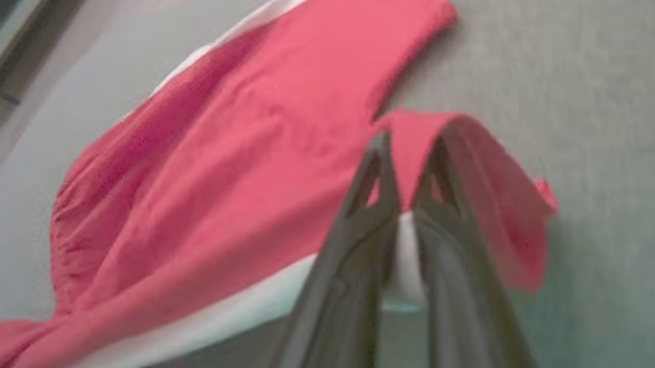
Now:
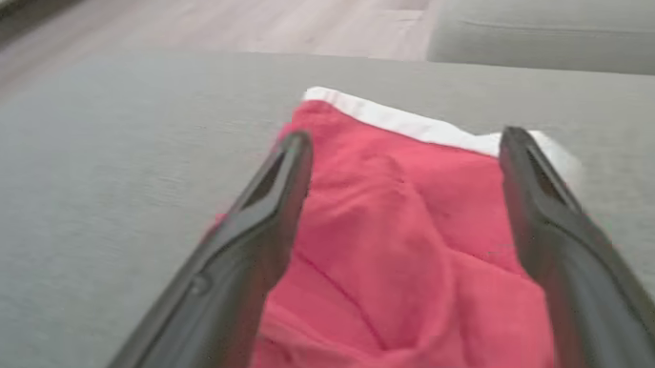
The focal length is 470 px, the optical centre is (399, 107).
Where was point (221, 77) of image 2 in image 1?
[182, 21]
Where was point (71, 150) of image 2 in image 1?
[89, 127]
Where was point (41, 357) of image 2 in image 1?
hidden
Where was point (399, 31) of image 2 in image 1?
out of view
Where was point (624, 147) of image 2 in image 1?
out of view
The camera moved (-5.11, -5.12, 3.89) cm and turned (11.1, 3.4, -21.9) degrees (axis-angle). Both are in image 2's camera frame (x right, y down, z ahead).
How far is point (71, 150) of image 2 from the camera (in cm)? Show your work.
Same point in image 1: (89, 127)
Lens distortion: small
Without the rotation = (89, 127) rotated by (-11.1, -3.4, 21.9) degrees = (45, 91)
Disparity in y = 91 - 150 = -59 px
Pixels from centre = 91 - 107 = -16 px
Depth = (focal length * move down - pixels from centre * move ahead) / disparity = (470 * (-5.12) - (-16) * 3.89) / (-59) = (-2406.4 - (-62.24)) / (-59) = -2344.16 / (-59) = 39.7 cm
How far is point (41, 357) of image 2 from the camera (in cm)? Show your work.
Same point in image 1: hidden, so can't triangulate
Estimated depth: about 24.0 cm
